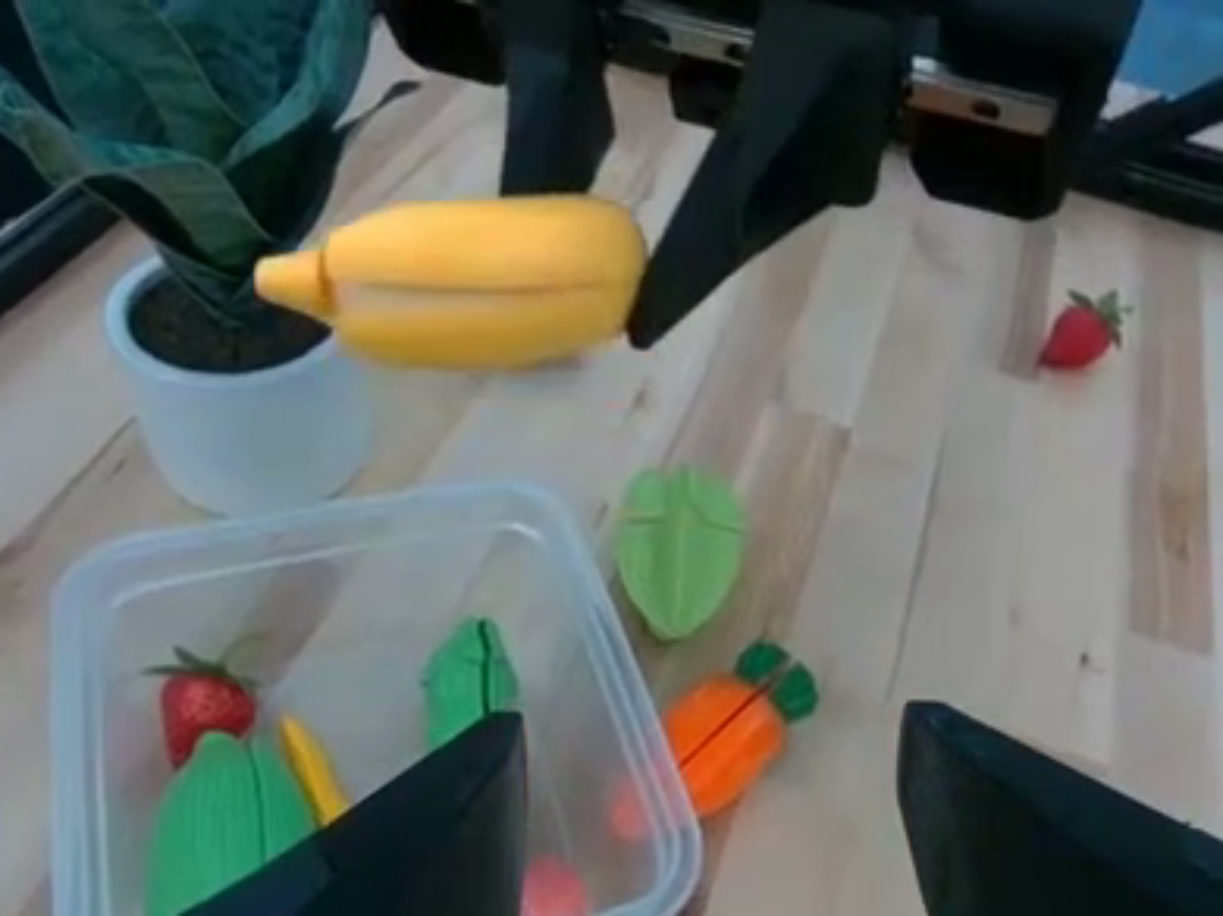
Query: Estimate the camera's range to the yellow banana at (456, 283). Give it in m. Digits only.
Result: 0.183
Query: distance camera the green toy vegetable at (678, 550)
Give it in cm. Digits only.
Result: 40.2
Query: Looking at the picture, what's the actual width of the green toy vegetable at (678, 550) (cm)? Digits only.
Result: 4.9
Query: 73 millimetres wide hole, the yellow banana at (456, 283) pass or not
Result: yes
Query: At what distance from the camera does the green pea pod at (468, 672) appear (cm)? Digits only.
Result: 35.7
